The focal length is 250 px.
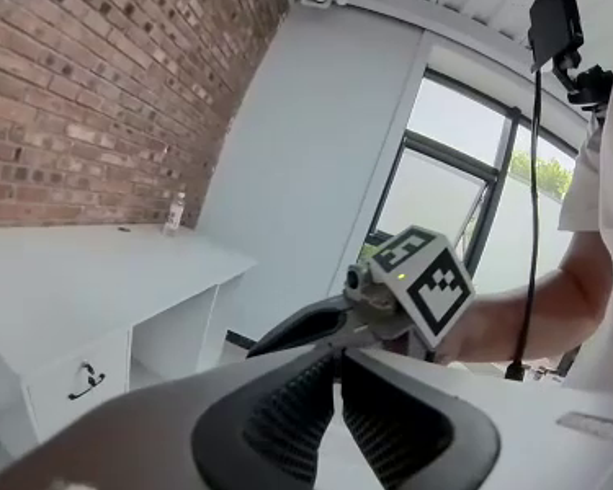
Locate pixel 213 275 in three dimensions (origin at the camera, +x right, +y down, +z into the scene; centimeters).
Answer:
(-37.8, 12.4, 98.4)

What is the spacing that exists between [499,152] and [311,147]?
1.606 metres

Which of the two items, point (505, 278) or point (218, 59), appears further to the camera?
point (505, 278)

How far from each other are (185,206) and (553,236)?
10.028ft

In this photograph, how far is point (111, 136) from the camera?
83.3 centimetres

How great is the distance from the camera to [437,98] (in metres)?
1.687

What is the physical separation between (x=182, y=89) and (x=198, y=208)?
2.692ft

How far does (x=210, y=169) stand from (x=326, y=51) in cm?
119.3

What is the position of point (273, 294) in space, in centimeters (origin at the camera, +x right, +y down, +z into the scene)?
(-22.9, 34.6, 170.9)

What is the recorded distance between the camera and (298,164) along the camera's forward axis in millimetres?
1596

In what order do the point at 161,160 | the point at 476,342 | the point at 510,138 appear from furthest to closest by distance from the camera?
the point at 510,138 → the point at 161,160 → the point at 476,342

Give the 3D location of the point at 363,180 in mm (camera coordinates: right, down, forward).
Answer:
(371, -424, 1547)

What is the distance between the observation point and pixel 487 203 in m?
1.663

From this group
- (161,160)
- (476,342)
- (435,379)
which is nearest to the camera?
(435,379)

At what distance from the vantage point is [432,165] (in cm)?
179.1

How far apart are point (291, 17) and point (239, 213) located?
1598mm

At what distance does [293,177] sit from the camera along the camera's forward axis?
1.609m

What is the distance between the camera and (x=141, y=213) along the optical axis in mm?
1180

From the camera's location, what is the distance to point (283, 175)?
161.7cm

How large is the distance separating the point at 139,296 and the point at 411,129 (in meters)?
2.017

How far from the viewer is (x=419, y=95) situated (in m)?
1.707

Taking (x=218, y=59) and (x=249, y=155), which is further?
(x=249, y=155)

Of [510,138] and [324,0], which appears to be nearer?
[324,0]
